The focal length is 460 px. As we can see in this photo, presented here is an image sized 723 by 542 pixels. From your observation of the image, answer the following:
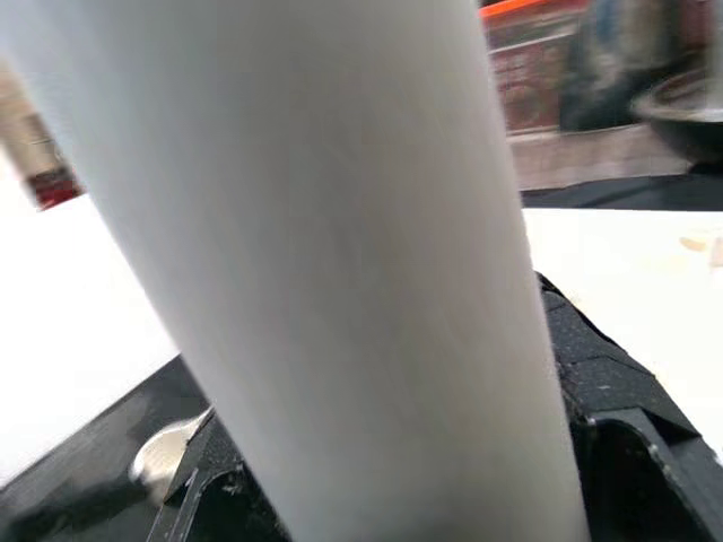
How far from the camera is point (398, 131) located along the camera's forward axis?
0.149 feet

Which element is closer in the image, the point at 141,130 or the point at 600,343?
the point at 141,130

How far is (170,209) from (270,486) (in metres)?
0.037

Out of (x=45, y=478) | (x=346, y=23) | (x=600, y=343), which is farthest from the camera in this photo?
(x=45, y=478)

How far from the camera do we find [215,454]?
2.45 inches

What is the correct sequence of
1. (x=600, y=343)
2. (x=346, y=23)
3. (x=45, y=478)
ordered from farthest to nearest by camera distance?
(x=45, y=478) → (x=600, y=343) → (x=346, y=23)

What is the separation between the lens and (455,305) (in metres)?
0.052

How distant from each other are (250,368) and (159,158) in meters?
0.025

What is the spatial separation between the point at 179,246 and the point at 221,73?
18mm

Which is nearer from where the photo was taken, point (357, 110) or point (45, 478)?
point (357, 110)

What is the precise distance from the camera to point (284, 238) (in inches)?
1.83

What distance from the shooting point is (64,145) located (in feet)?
0.163

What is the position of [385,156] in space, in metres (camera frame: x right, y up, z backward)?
(0.002, 0.011, -0.046)

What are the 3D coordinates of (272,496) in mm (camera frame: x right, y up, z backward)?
(-12, -30, -60)

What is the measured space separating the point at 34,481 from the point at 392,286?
0.470m

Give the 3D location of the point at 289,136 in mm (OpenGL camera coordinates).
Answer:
(-7, 12, -43)

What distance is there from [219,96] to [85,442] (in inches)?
19.05

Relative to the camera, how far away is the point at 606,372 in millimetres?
63

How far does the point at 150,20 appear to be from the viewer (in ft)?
0.131

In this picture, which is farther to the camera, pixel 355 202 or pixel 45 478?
pixel 45 478

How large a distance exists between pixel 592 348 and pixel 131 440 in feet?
1.466

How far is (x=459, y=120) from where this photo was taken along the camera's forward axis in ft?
0.160

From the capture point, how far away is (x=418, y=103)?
0.151 feet
